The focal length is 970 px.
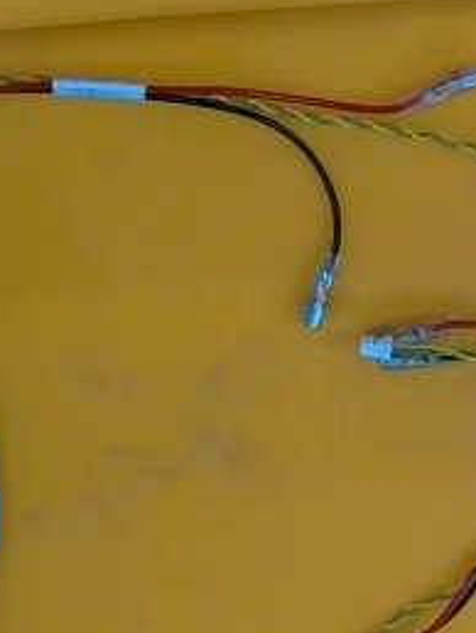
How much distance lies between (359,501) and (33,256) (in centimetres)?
12.5

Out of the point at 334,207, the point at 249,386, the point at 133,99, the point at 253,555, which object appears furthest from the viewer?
the point at 253,555

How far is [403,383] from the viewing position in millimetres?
284

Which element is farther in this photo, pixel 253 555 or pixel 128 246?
pixel 253 555

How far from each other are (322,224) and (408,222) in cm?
2.3

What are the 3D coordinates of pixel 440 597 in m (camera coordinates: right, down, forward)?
(0.063, 0.088, 0.324)

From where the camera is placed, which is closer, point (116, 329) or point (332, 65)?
point (332, 65)

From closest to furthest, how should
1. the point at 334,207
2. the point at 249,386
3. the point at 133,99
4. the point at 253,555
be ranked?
1. the point at 133,99
2. the point at 334,207
3. the point at 249,386
4. the point at 253,555

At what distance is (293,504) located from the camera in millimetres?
302

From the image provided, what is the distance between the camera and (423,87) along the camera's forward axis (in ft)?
0.795

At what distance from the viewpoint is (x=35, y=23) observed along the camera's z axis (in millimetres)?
165

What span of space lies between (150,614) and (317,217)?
0.144 meters

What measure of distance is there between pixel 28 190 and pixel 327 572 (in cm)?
15.5

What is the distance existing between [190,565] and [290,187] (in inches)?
5.05

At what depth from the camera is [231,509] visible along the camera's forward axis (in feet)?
0.990

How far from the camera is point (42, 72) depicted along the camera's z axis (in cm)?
23.2

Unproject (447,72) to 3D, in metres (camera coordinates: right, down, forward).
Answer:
(0.052, -0.061, 0.241)

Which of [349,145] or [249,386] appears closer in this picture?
[349,145]

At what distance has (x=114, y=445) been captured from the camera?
0.288m

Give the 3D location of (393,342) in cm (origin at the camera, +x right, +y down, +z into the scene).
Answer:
(4.3, 0.6, 27.4)

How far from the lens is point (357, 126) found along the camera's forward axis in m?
0.246

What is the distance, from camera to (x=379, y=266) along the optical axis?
0.266 meters

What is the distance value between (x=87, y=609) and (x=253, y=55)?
185mm
